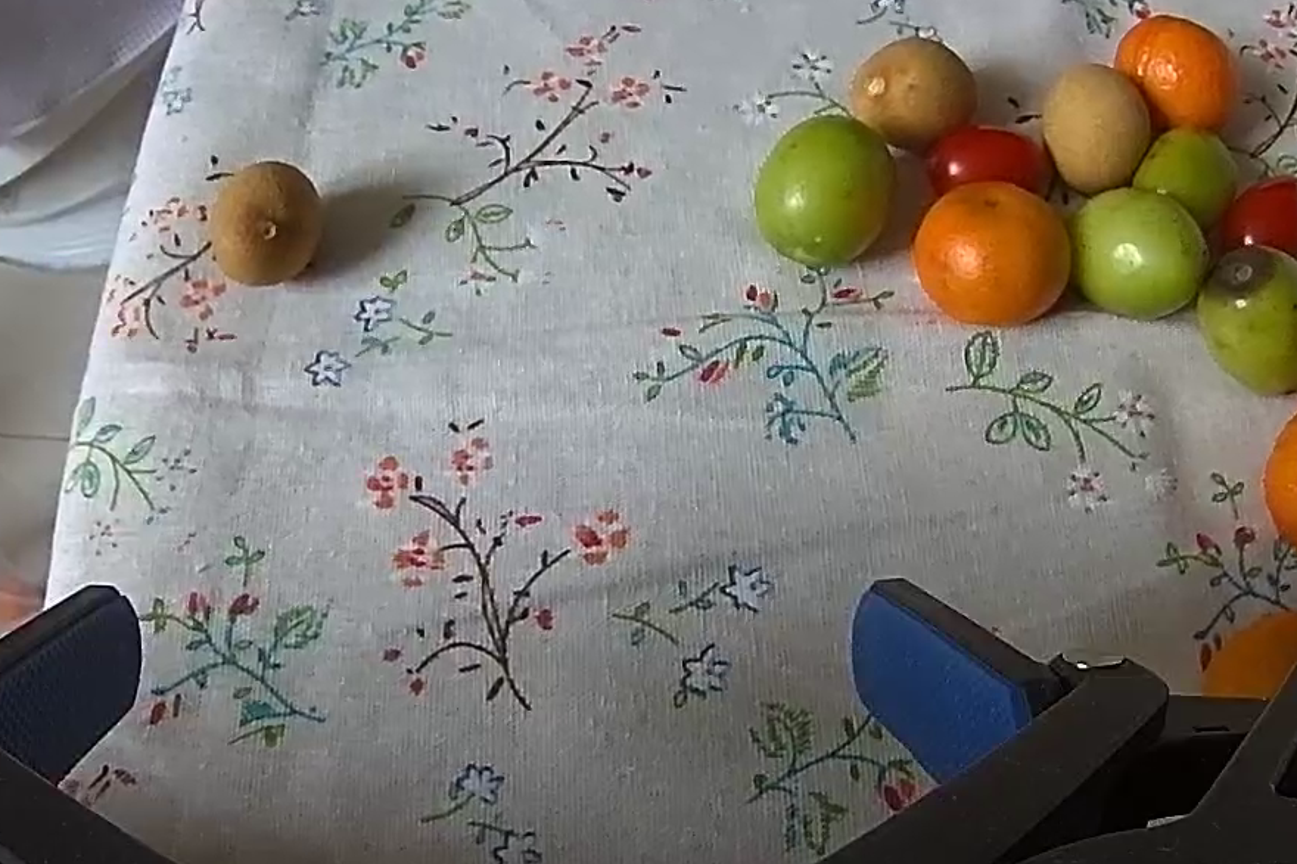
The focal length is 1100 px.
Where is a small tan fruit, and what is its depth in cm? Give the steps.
Pixel: (271, 211)
Edge pixels: (266, 162), (266, 285)
Size in pixels = 285 - 162 = 123 px
Physical size: about 2.8 cm
Distance = focal length * physical size / size in pixels = 1100 * 2.8 / 123 = 25.0 cm
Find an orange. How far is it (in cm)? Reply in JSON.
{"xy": [992, 245], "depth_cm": 20.7}
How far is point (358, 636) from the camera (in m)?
0.212
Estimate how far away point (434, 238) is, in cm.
26.2
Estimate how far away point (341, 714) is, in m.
0.203
